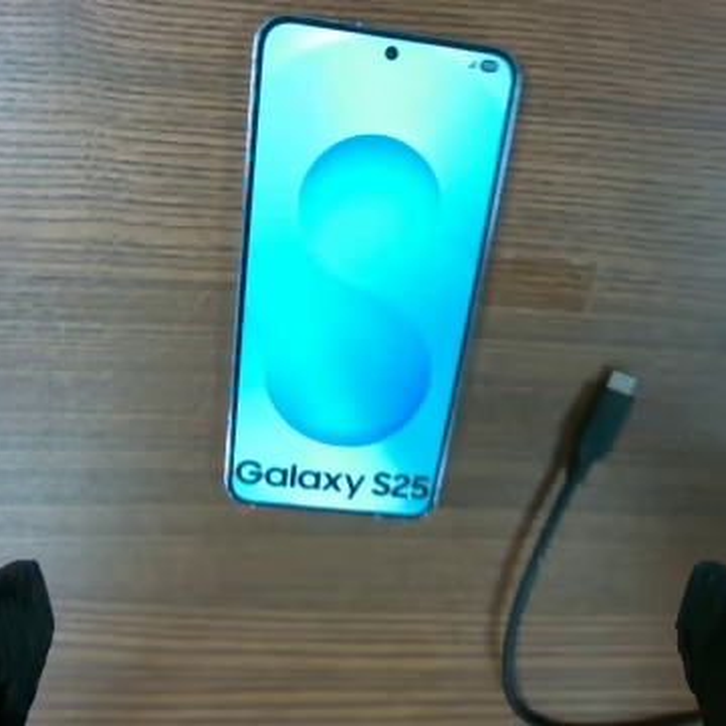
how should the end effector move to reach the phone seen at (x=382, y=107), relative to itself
right: 0.3 centimetres, up: 5.7 centimetres, forward: 11.6 centimetres
